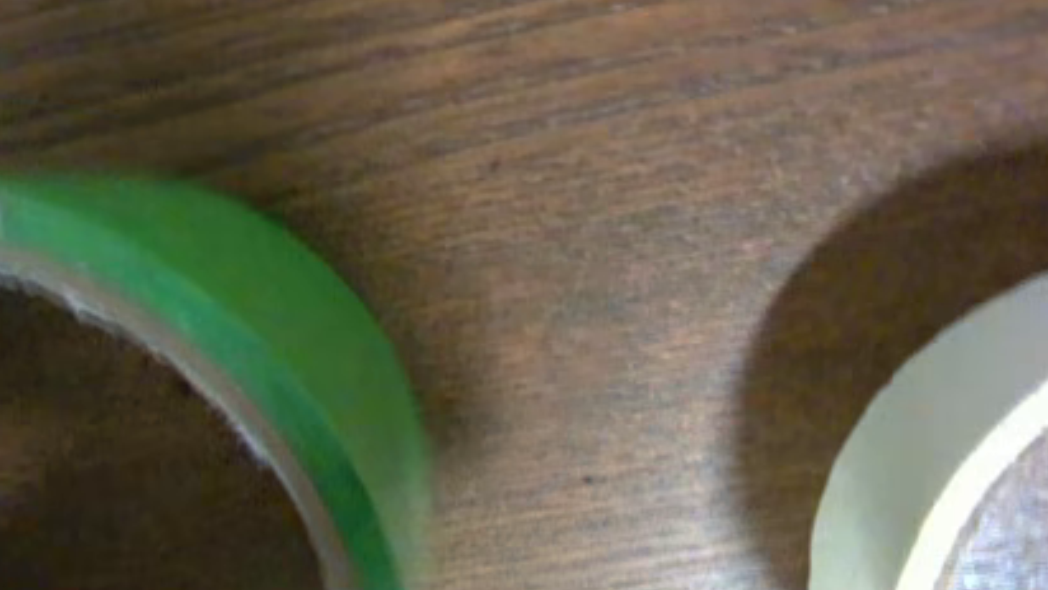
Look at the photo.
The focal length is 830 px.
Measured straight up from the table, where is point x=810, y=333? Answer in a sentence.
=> It's 0.0 centimetres up.
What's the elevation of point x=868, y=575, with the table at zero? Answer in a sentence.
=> It's 1.7 centimetres up.
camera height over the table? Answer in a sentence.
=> It's 11.9 centimetres up.
